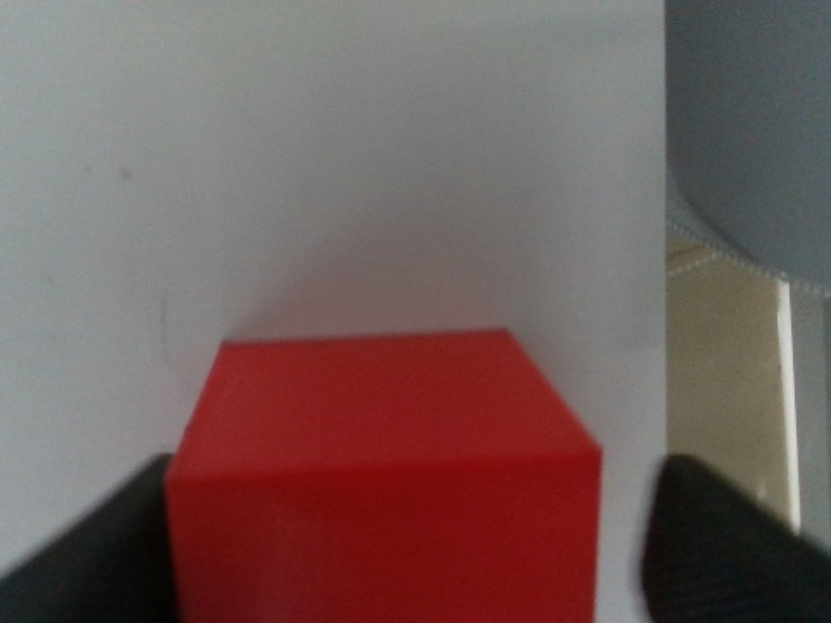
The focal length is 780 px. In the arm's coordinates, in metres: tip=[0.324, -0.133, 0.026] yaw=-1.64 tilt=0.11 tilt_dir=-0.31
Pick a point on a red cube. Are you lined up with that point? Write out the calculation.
Red cube: pixel (381, 476)
Going straight down, the gripper lands at: (421, 518)
Error right in the image ≈ -0.006 m
Error up in the image ≈ 0.017 m
Image right, in the arm's axes = (cos(yaw), sin(yaw)) = (cos(-1.64), sin(-1.64)) = (-0.069, -0.998)
Image up, in the arm's axes = (-sin(yaw), cos(yaw)) = (0.998, -0.069)
Move = error right × image right + error up × image up = -0.006 × (-0.069, -0.998) + 0.017 × (0.998, -0.069) = (0.017, 0.005) m
Target = tip + move = (0.324, -0.133) + (0.017, 0.005) = (0.341, -0.128) m
Length of the move = √(0.017² + 0.005²) = 0.018 m
Lined up (within 0.02 m)? 0.018 < 0.02, so yes
